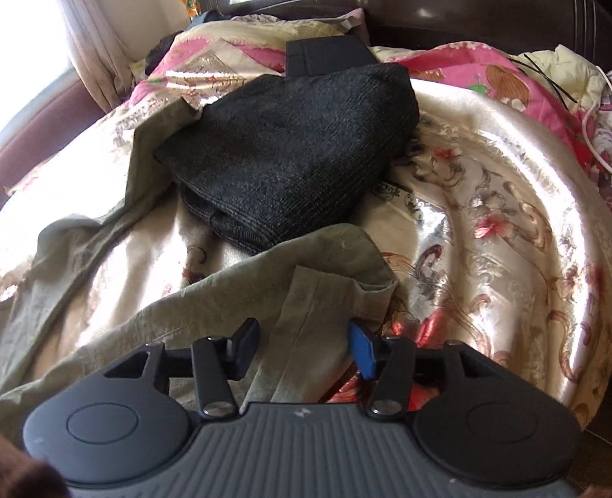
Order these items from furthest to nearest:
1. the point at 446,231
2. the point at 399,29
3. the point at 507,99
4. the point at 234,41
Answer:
the point at 234,41 → the point at 399,29 → the point at 507,99 → the point at 446,231

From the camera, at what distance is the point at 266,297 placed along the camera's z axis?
0.458 ft

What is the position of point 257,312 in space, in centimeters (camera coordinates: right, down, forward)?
(-2.2, 2.8, 13.9)

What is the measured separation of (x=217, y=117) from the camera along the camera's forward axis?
0.27 metres

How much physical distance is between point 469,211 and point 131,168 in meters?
0.32

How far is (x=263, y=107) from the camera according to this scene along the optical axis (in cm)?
27.2

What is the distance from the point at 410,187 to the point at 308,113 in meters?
0.12

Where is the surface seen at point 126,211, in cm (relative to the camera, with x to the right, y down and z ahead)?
(-19.3, -4.9, 26.9)

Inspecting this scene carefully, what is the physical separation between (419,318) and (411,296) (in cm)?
1.5

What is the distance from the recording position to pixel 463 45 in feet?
0.87

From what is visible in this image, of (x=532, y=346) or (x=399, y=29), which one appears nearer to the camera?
(x=532, y=346)

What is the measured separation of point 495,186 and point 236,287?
0.605 feet

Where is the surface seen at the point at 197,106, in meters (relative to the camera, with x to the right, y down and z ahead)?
(-0.196, -0.283, 0.460)

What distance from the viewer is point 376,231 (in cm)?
18.1

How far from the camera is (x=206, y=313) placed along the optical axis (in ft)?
0.45

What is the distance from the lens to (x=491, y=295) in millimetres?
116

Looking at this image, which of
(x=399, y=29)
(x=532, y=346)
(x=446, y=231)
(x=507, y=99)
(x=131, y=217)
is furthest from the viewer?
(x=399, y=29)

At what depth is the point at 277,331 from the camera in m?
0.13

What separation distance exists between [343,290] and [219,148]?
0.19 metres

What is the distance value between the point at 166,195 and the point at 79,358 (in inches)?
8.74

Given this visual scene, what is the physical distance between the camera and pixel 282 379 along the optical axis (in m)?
0.13

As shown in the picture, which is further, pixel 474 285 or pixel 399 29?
pixel 399 29

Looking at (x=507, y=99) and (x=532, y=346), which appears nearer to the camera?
(x=532, y=346)
